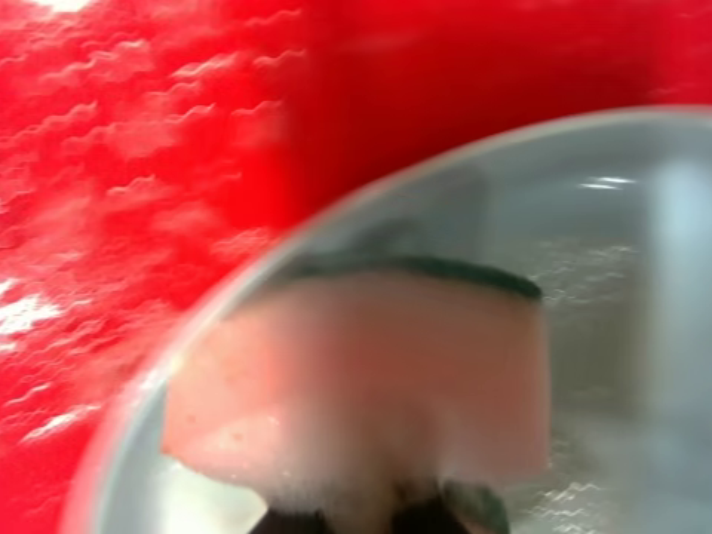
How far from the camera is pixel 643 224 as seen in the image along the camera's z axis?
0.09 m

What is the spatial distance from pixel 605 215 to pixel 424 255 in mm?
35

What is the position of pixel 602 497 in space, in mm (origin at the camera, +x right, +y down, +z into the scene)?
(64, 60, 124)

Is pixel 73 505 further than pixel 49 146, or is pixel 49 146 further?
pixel 73 505

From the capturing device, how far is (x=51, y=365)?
0.09 m

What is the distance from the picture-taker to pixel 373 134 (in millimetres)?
80

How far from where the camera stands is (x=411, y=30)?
0.246 feet

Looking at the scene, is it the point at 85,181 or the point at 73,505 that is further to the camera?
the point at 73,505

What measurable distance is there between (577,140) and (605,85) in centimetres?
1.1

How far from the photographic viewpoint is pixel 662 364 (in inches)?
4.16

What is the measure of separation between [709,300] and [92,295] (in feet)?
0.40

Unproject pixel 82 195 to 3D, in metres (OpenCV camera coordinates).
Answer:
(-0.044, -0.012, 0.077)

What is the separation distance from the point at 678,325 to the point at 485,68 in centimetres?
6.9

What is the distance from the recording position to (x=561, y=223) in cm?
8.8

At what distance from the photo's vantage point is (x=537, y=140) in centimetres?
8.3

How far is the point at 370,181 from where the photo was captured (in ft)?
0.28

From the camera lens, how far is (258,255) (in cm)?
8.6

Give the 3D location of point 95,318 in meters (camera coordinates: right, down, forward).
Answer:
(-0.046, 0.009, 0.086)

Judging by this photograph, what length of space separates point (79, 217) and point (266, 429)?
46 millimetres
